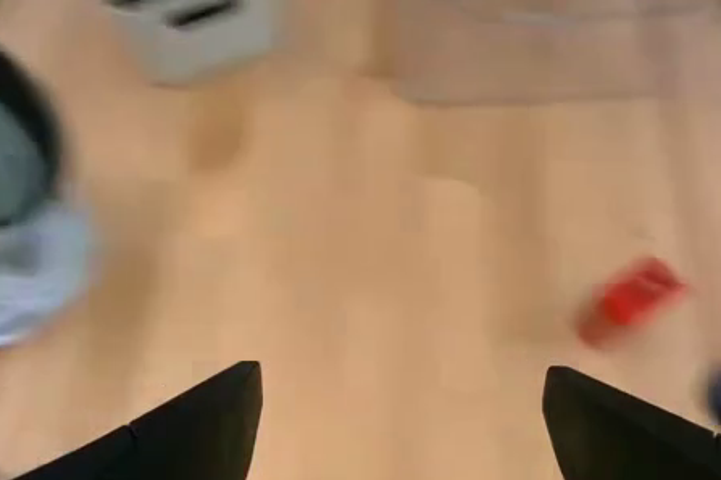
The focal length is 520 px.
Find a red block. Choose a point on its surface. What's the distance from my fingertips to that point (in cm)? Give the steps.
Where the fingertips would meet: pixel (400, 386), depth: about 11.0 cm
Red block: pixel (633, 298), depth: about 30.0 cm
Forward = object depth - fingertip depth = 30.0 - 11.0 = 19.0 cm
Right of the fingertips: about 15.2 cm
Down from the fingertips: about -1.7 cm
Straight-line distance = sqrt(forward^2 + right^2 + down^2) = sqrt(19.0^2 + 15.2^2 + (-1.7)^2) = 24.4 cm
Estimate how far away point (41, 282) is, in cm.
35.9
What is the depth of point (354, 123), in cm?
42.9
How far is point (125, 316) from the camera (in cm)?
37.0
